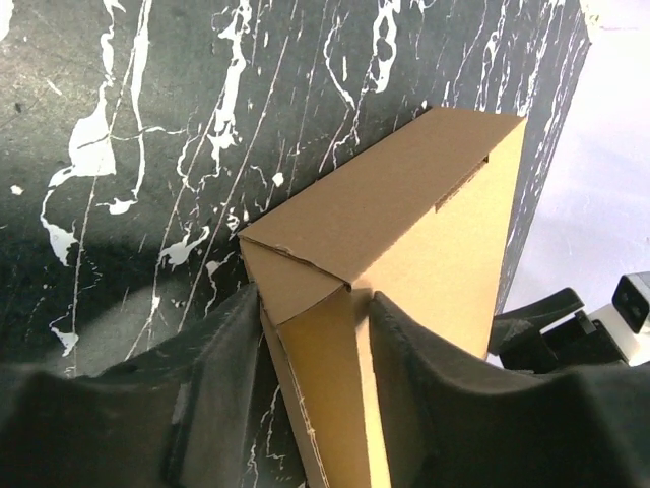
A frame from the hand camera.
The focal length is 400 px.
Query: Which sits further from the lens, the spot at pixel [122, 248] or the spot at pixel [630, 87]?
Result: the spot at pixel [630, 87]
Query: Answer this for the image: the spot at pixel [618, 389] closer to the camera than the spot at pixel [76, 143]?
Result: yes
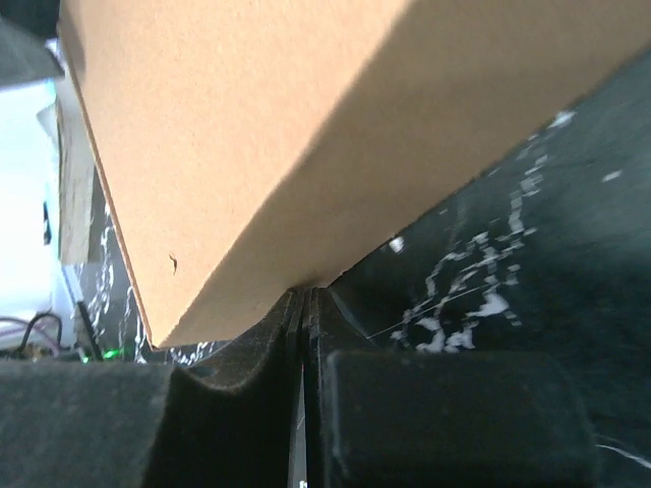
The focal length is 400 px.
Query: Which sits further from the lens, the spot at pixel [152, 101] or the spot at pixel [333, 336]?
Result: the spot at pixel [152, 101]
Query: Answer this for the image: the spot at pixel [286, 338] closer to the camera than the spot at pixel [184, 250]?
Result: yes
